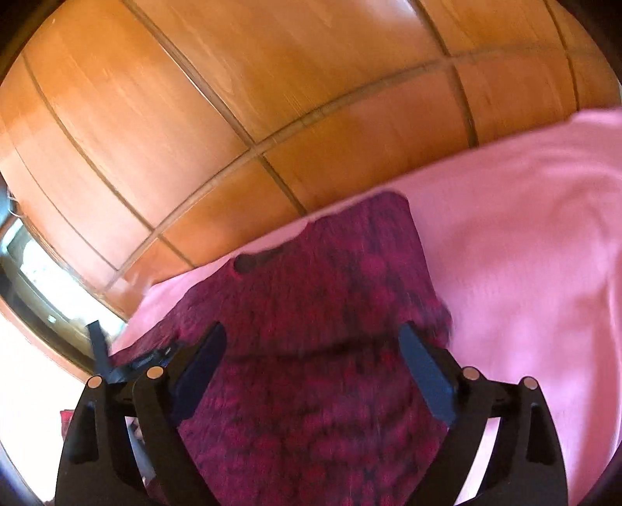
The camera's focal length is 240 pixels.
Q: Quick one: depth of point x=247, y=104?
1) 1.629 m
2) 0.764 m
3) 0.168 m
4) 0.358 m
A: 4
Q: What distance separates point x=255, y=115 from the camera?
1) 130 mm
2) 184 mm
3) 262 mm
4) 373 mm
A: 4
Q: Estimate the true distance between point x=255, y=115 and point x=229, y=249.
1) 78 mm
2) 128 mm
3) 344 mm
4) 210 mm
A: 3
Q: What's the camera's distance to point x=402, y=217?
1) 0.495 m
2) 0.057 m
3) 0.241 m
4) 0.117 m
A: 3
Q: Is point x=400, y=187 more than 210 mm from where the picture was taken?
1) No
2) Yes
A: 2
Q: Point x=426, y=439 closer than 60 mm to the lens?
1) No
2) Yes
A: 1
